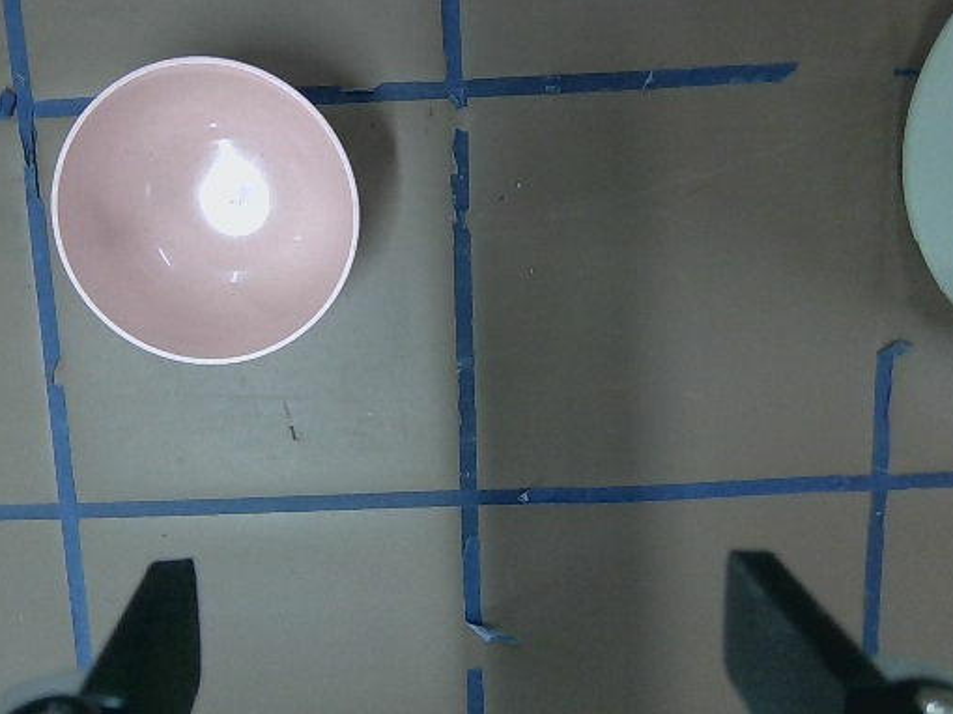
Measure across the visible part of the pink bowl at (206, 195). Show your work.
Physical size ≈ 14.9 cm
Edges: (205, 58), (205, 363)
Size in pixels = 363 - 58 = 305 px
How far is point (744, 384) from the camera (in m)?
0.497
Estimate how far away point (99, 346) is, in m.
0.503
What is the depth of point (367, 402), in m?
0.505
